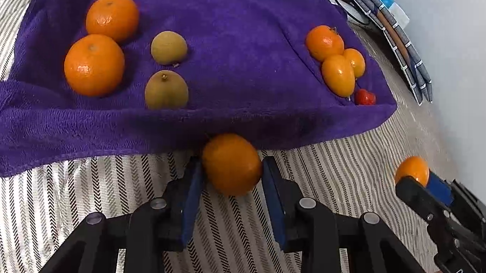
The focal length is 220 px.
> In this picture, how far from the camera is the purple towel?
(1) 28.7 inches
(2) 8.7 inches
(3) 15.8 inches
(2)
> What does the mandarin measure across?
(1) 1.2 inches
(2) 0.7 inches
(1)
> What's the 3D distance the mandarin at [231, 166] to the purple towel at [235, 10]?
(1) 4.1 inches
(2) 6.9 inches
(2)
